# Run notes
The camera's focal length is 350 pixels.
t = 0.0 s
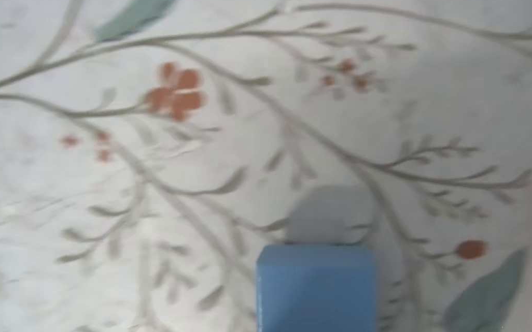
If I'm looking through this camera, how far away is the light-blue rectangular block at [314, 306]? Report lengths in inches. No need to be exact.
3

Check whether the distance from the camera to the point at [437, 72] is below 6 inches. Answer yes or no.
yes

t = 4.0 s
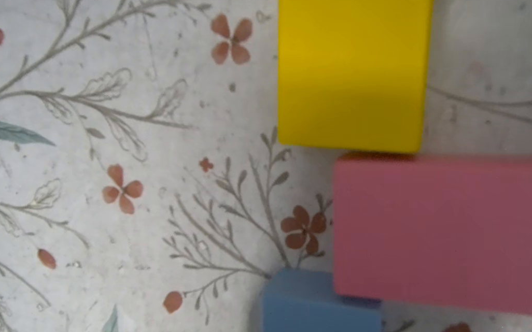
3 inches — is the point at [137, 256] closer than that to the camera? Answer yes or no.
no

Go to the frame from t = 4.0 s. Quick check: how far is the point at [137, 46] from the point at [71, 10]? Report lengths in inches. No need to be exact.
1

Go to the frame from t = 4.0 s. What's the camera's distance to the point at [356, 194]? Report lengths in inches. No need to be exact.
3

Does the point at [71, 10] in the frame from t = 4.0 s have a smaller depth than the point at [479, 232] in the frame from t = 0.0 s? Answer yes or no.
no

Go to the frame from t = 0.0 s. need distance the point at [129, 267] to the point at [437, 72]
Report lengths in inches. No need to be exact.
4

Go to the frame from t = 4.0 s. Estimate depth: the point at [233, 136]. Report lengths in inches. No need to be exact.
4

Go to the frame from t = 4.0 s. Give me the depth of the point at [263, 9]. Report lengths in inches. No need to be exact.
3

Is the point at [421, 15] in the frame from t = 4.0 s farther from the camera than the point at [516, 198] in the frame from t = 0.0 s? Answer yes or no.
no

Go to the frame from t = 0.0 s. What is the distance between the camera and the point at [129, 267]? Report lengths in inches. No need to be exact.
4

